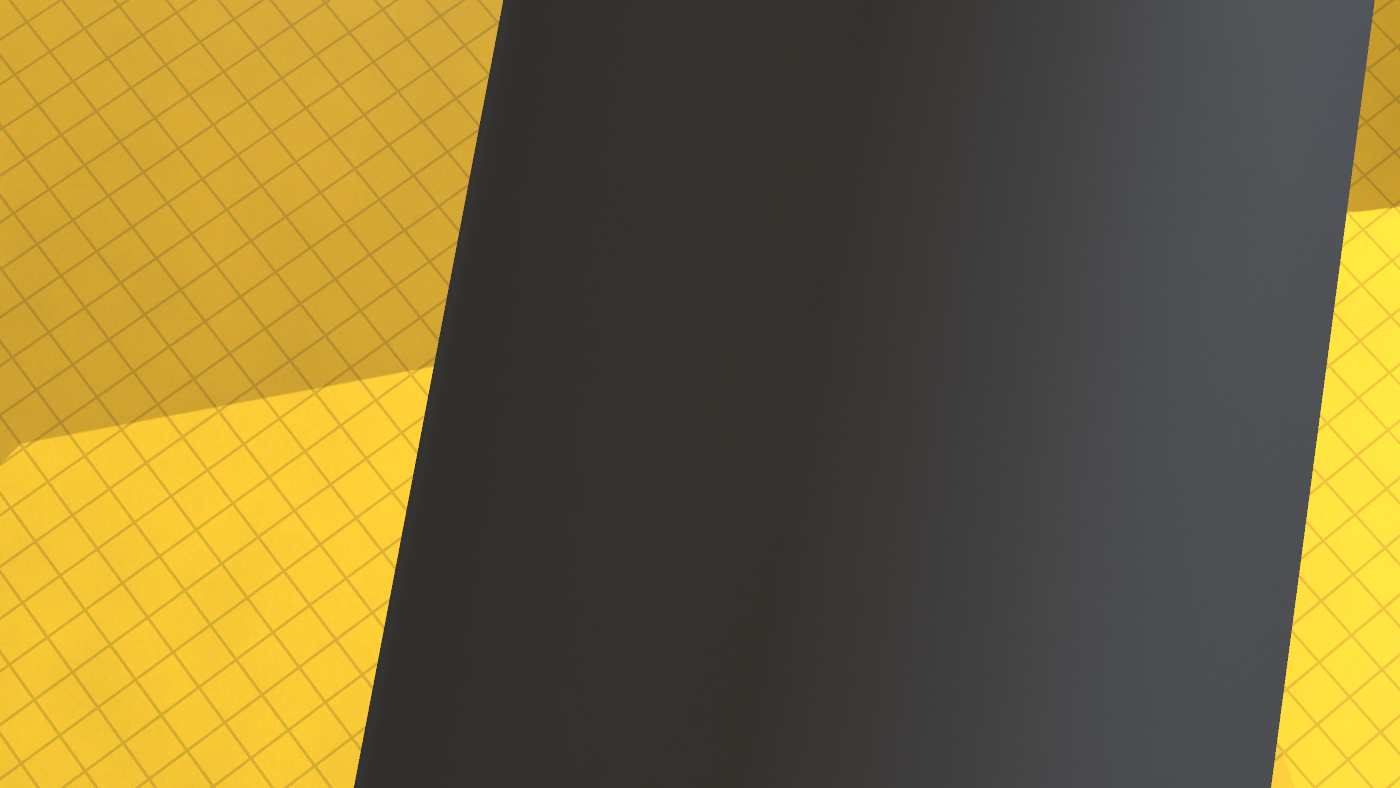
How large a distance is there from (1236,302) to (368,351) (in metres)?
0.36

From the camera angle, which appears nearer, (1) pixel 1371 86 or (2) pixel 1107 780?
(2) pixel 1107 780

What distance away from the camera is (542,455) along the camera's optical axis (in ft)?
0.48

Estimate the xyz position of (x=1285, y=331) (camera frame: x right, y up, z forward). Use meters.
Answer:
(0.039, 0.004, 0.153)

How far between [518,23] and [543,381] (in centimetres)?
2.8

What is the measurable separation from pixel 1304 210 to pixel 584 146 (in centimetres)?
4.8

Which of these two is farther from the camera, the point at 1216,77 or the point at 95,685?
the point at 95,685

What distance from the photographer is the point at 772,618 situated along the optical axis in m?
0.14

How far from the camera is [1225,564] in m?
0.15

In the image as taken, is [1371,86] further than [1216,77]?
Yes

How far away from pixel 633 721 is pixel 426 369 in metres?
0.36

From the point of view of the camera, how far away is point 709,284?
0.14m

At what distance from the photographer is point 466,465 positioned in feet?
0.51

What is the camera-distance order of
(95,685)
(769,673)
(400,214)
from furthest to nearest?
(400,214), (95,685), (769,673)

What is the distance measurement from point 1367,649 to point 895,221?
0.36 m

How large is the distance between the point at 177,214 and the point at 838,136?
380 millimetres

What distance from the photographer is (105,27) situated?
0.52 meters

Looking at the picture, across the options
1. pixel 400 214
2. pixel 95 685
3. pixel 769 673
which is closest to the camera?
pixel 769 673

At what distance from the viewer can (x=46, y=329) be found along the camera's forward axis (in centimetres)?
49.3

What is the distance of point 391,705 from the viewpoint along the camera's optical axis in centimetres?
15.4

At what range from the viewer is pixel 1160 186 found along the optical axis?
14.5 cm

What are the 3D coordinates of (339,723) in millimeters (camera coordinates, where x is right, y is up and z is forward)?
(-73, -67, 468)

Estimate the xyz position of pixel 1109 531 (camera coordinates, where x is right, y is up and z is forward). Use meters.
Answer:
(0.025, -0.008, 0.142)
